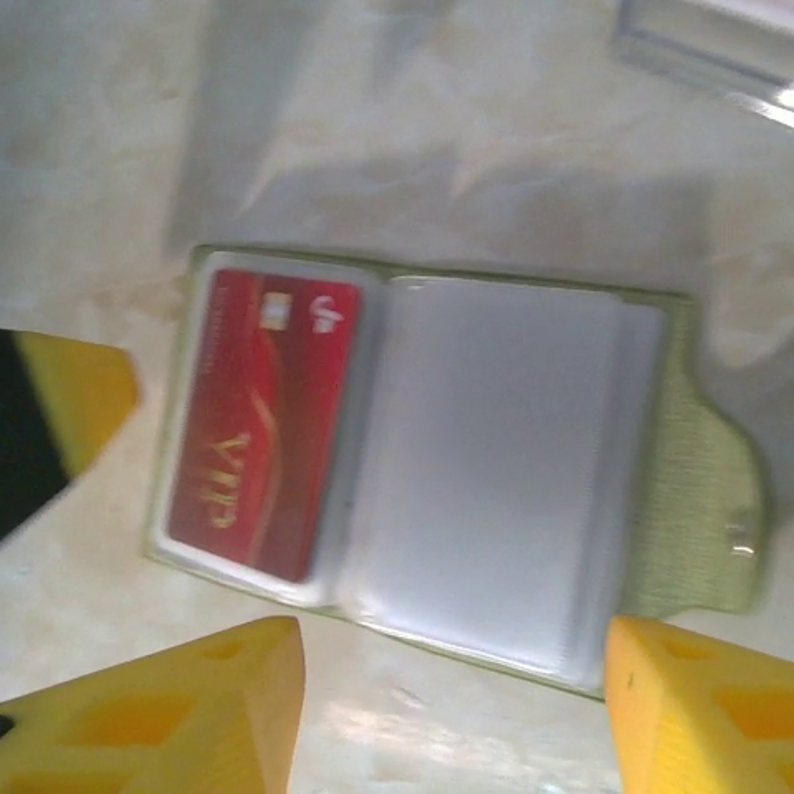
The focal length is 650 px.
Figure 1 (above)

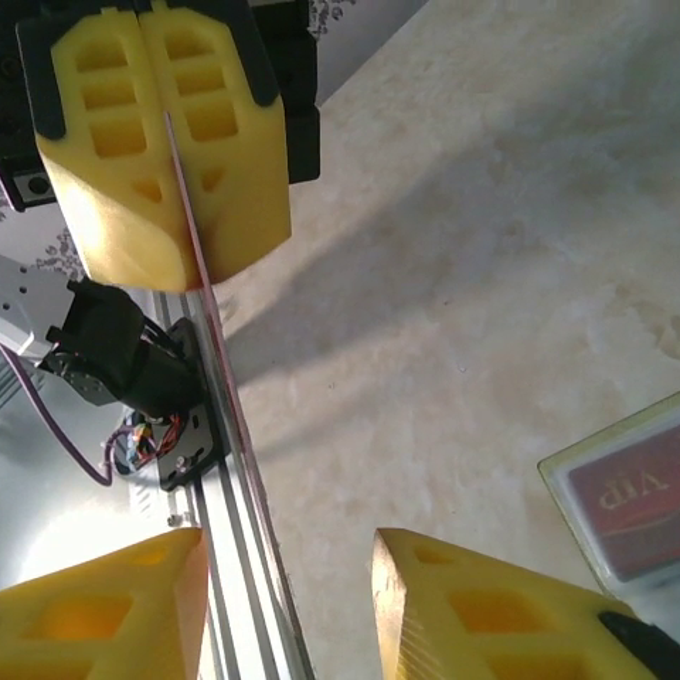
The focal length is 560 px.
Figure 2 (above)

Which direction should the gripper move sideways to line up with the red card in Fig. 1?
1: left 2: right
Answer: 1: left
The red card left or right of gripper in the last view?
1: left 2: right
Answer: 2: right
